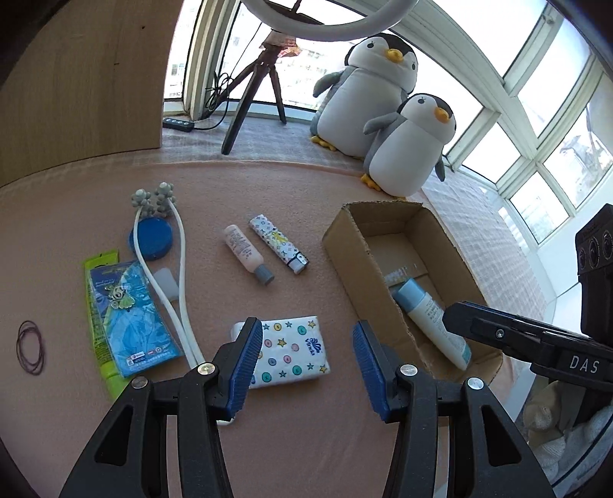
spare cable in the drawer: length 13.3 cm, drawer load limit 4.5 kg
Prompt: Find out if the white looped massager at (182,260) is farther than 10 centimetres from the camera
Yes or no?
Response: Yes

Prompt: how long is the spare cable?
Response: The spare cable is 13.3 cm long.

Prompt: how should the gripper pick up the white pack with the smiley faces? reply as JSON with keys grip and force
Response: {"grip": "pinch across its narrow sides", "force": "light, so the soft pack isn't crushed"}

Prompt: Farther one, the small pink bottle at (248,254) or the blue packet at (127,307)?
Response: The small pink bottle

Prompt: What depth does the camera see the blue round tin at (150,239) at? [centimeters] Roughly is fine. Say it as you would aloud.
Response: Twenty centimetres

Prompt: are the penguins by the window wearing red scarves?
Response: no, no scarves on them

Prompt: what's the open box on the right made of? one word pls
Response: Cardboard

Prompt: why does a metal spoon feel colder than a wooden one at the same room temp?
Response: Metal conducts heat away from your hand faster than wood does.

